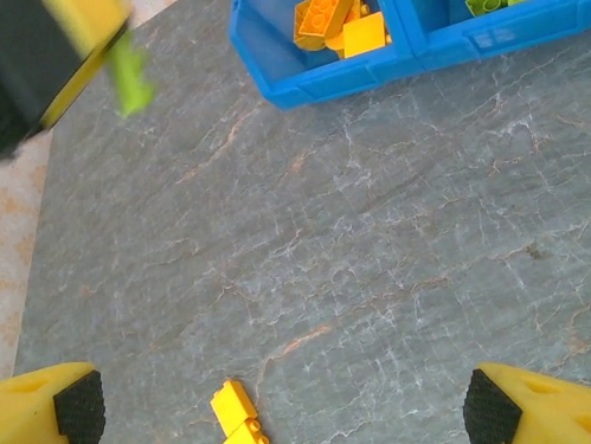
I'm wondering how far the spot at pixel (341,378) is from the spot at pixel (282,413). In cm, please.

roughly 6.9 centimetres

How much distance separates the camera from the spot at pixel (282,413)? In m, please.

The camera is 0.416 metres from the spot at pixel (282,413).

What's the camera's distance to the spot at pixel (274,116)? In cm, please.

51.2 centimetres from the camera.

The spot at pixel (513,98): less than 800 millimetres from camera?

yep

